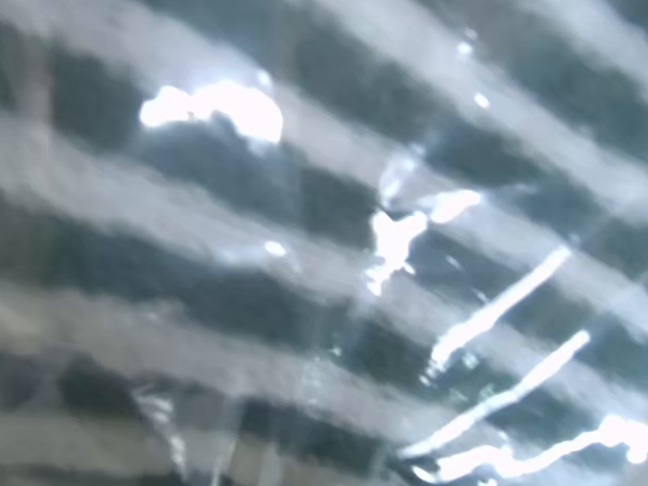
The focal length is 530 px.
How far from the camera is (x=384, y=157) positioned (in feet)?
0.22

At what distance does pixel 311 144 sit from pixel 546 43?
0.104 ft

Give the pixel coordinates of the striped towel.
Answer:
(228, 181)

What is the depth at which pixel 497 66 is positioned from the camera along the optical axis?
0.219 ft

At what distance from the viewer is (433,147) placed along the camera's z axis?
0.07m

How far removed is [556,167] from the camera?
0.07 m

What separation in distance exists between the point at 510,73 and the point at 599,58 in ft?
0.04

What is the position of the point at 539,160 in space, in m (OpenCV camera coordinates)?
(0.029, -0.010, 0.071)

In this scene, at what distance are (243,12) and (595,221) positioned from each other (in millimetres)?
55

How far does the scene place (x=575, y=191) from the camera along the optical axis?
0.241ft

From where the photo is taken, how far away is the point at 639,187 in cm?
7.6

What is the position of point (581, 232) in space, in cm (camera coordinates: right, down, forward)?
(3.7, -0.1, 7.6)

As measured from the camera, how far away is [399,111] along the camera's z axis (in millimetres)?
65

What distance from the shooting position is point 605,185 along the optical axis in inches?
2.93
